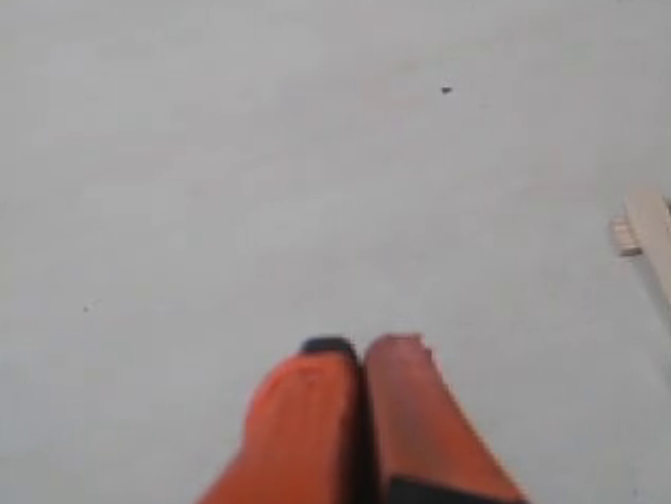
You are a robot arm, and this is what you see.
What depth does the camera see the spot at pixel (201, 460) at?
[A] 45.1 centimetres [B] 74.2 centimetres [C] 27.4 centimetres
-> [A] 45.1 centimetres
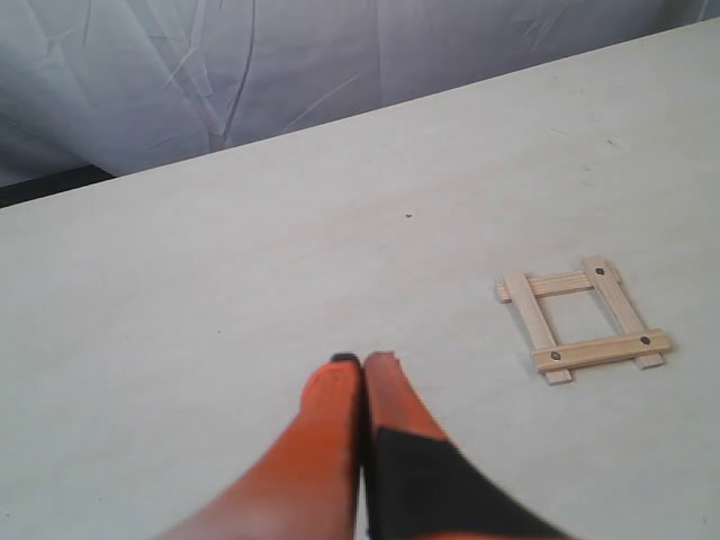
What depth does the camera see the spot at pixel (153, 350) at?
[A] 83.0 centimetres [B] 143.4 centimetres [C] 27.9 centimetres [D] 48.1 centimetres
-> [D] 48.1 centimetres
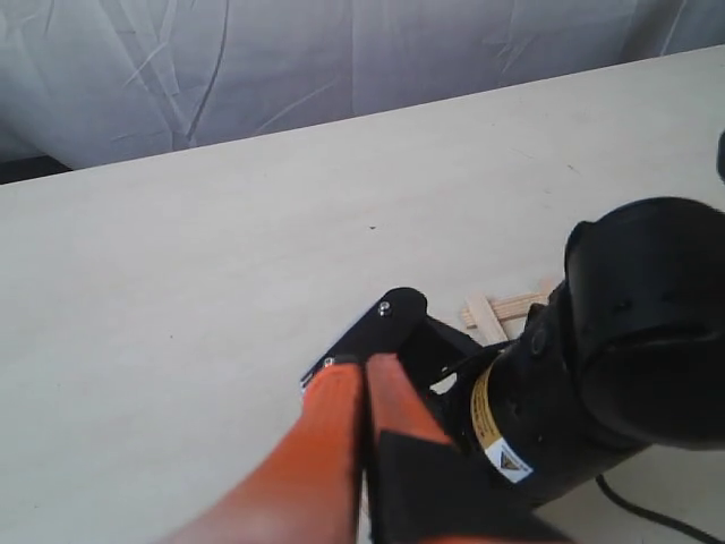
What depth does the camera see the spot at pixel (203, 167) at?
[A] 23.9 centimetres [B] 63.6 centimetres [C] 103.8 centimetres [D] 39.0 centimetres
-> [B] 63.6 centimetres
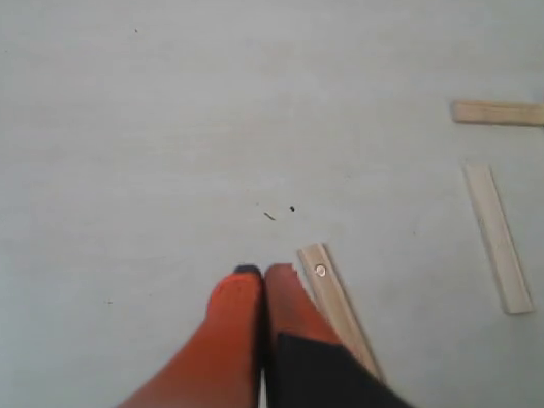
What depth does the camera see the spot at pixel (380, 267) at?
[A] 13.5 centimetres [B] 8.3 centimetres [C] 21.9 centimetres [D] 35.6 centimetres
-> [D] 35.6 centimetres
